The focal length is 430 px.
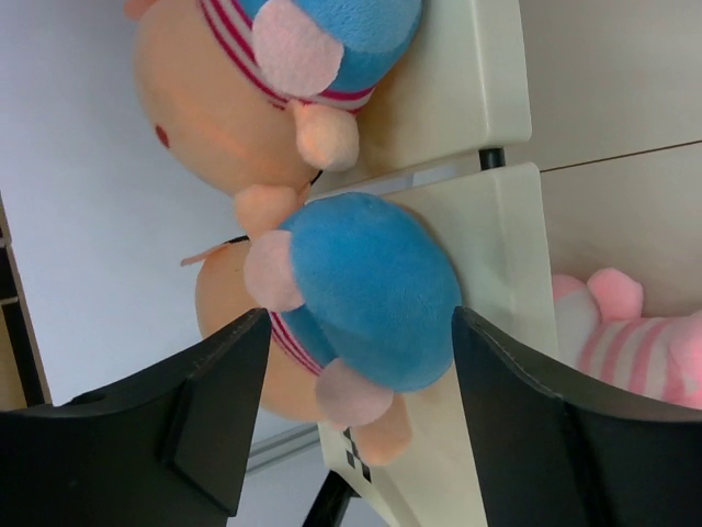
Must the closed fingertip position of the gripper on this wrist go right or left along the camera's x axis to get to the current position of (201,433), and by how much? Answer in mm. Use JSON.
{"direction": "left", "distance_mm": 33}

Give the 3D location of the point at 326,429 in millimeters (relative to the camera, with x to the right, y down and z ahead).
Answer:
(-26, 142, 367)

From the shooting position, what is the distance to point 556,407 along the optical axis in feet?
0.224

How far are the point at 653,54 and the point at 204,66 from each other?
28.4 centimetres

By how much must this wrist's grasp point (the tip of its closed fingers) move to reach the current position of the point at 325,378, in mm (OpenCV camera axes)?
(-13, 24, 12)

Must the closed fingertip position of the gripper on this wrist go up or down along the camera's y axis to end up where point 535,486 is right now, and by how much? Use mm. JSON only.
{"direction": "down", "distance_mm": 21}

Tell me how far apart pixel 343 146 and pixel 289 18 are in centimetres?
5.1

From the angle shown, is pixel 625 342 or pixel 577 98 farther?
pixel 577 98

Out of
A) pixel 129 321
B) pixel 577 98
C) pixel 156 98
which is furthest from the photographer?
pixel 129 321

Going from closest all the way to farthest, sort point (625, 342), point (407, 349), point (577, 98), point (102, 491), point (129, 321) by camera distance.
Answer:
point (102, 491)
point (407, 349)
point (625, 342)
point (577, 98)
point (129, 321)

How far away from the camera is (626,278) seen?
301 mm

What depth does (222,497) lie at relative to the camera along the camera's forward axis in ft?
0.326

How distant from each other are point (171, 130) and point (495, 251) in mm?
153

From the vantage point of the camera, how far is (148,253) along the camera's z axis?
0.482 metres

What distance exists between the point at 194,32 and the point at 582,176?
0.295m

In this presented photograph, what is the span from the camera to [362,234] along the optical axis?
0.159 meters

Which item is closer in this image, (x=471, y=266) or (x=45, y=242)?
(x=471, y=266)

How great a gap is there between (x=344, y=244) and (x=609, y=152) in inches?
10.31

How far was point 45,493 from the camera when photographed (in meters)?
0.050

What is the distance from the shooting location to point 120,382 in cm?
8.6

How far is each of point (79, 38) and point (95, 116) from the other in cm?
7.6

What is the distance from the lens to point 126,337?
49.1 centimetres

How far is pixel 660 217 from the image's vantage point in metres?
0.294

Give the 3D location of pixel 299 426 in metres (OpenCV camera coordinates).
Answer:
(-0.093, 0.267, 0.702)

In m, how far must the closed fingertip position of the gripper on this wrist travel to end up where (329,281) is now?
0.017

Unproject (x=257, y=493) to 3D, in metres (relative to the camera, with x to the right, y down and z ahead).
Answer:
(-0.145, 0.335, 0.622)

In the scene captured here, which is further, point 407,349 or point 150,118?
point 150,118
